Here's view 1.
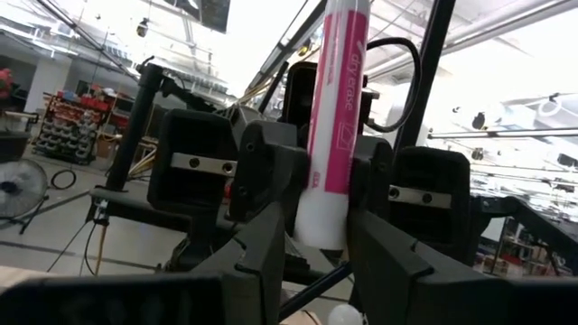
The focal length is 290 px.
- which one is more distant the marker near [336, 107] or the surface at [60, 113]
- the surface at [60, 113]
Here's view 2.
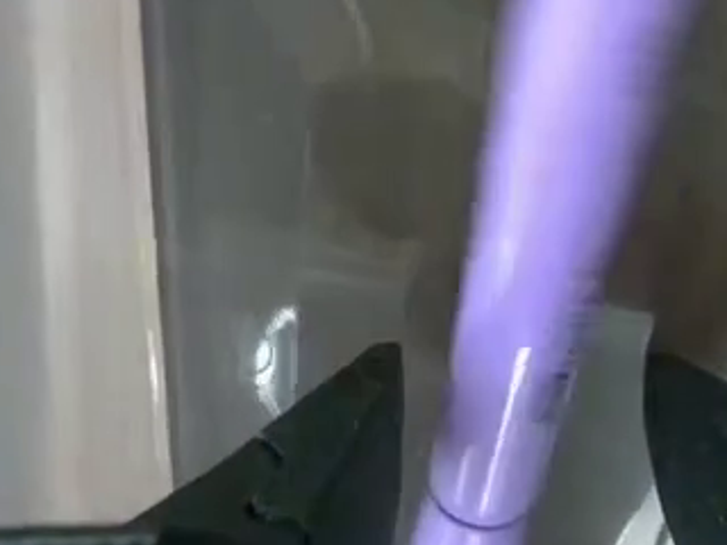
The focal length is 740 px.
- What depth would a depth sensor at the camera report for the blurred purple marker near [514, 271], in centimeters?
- 9 centimetres
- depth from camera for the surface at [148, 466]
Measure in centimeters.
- 15 centimetres
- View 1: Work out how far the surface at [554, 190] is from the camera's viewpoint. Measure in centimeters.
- 386 centimetres
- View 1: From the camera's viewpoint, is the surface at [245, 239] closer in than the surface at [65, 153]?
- yes
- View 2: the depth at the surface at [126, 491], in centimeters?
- 16 centimetres
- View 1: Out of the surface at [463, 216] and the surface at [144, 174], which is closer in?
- the surface at [463, 216]
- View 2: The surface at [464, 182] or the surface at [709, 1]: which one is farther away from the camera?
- the surface at [464, 182]
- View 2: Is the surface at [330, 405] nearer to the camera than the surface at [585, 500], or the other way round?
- the surface at [330, 405]
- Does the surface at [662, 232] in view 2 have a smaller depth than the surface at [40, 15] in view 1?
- yes
